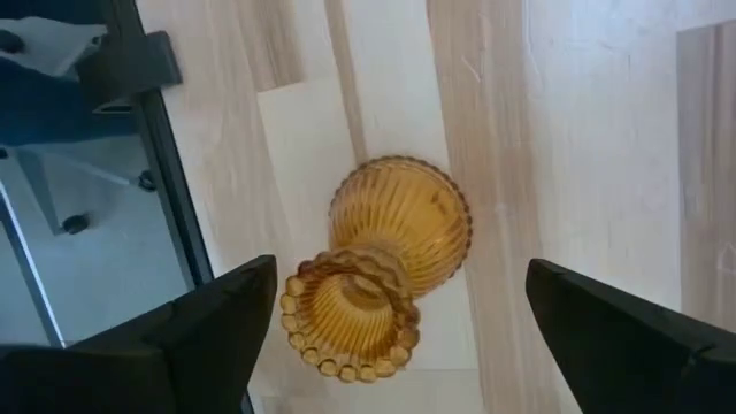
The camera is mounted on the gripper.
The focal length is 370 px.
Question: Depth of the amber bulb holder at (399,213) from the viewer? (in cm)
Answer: It's roughly 14.2 centimetres from the lens.

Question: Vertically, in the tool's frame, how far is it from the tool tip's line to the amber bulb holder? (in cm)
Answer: 0.4 centimetres up in the tool frame.

